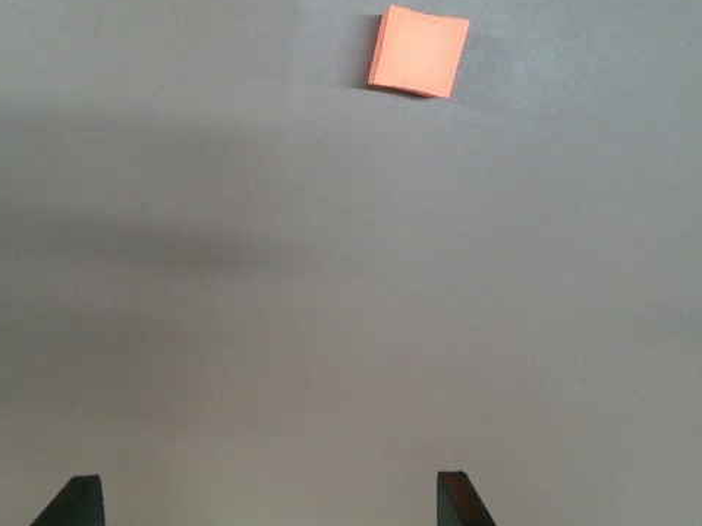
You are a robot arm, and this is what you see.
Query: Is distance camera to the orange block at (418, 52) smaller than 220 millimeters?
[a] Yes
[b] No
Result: b
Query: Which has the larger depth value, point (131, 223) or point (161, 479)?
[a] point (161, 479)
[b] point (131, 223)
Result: a
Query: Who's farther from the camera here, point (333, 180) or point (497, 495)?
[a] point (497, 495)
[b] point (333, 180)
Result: a
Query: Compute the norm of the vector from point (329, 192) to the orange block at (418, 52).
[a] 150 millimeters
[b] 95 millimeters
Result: a
